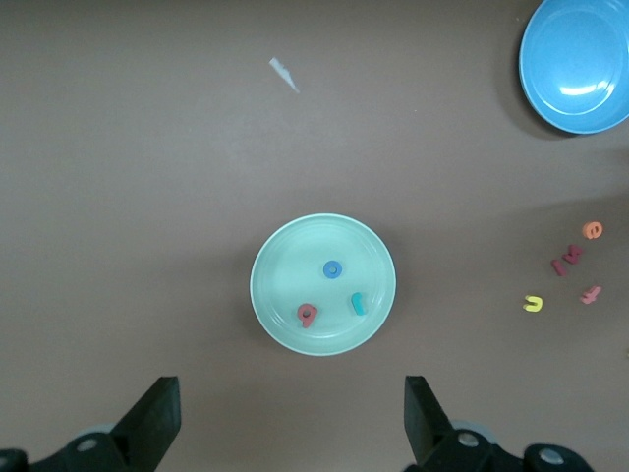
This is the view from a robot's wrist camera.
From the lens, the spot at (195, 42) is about 18.8 inches away.
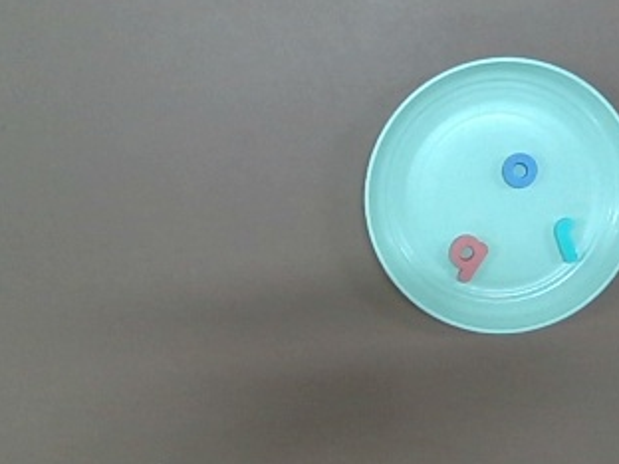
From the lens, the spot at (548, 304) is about 21.6 inches away.
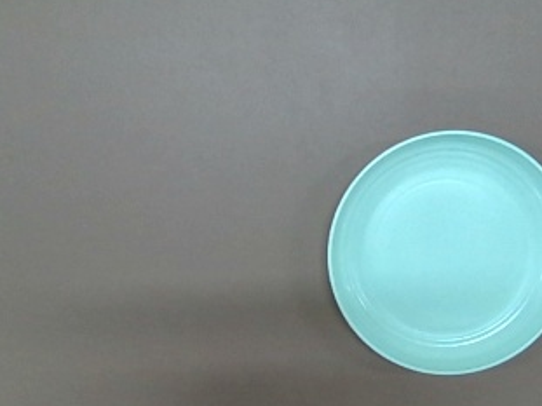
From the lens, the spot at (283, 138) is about 21.9 inches away.
